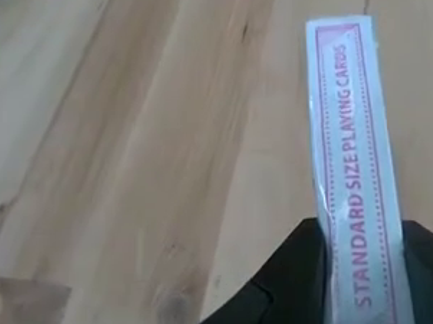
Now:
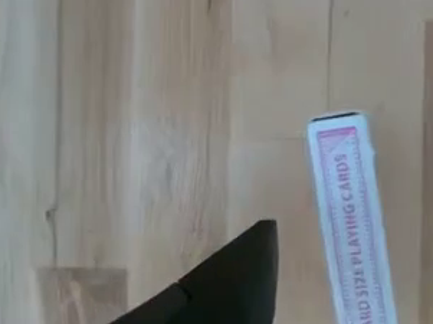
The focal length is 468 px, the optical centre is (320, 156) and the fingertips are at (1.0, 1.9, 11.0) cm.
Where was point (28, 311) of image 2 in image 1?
out of view
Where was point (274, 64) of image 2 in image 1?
[298, 90]
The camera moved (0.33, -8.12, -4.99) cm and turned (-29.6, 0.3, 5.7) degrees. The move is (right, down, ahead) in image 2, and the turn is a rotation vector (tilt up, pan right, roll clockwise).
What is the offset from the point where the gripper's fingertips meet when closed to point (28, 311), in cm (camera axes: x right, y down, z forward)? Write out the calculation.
In image 1: out of view, so can't triangulate
Depth by eye ≈ 20.7 cm
Right of the camera ≈ -13.1 cm
Down from the camera ≈ 7.0 cm
Offset = (right, down, depth) - fingertips = (-13.1, 7.0, 20.7) - (1.0, 1.9, 11.0) = (-14.1, 5.1, 9.7) cm
Between the fingers? no
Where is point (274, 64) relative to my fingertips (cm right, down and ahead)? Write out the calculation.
In image 1: (298, 90)
Lens distortion: small
With the camera's turn undone = (298, 90) rotated by (29.6, -0.3, -5.7) degrees = (267, -201)
Shift in y = -201 - 64 = -265 px
Pixels from centre = -201 - 156 = -357 px
Depth = (focal length × move down - pixels from centre × move ahead) / shift = (468 × (-8.12) - (-357) × (-4.99)) / (-265) = (-3800.16 - 1781.43) / (-265) = -5581.59 / (-265) = 21.1 cm
Right of the camera = (x - centre x) × depth / focal length = (274 - 320) × 21.1 / 468 = -2.1 cm
Down from the camera = (y - centre y) × depth / focal length = (64 - 156) × 21.1 / 468 = -4.1 cm
Offset = (right, down, depth) - fingertips = (-2.1, -4.1, 21.1) - (1.0, 1.9, 11.0) = (-3.1, -6.0, 10.1) cm
Between the fingers? no
